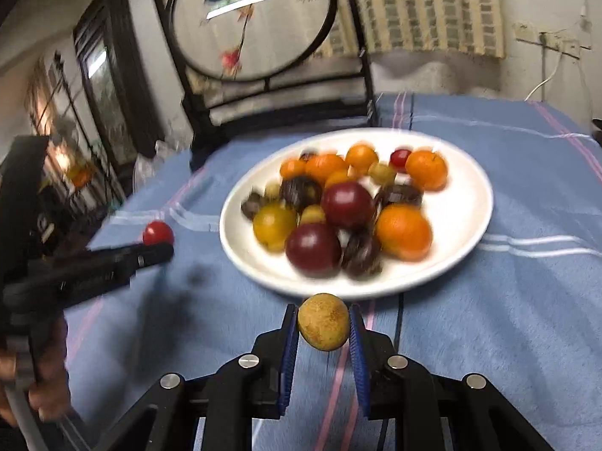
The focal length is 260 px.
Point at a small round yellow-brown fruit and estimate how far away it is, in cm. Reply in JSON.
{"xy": [323, 321], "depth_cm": 10.7}
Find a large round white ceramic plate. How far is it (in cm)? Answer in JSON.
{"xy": [463, 208], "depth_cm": 20.6}
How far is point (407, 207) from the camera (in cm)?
17.8
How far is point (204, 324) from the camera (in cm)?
19.4
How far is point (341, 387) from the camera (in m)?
0.14
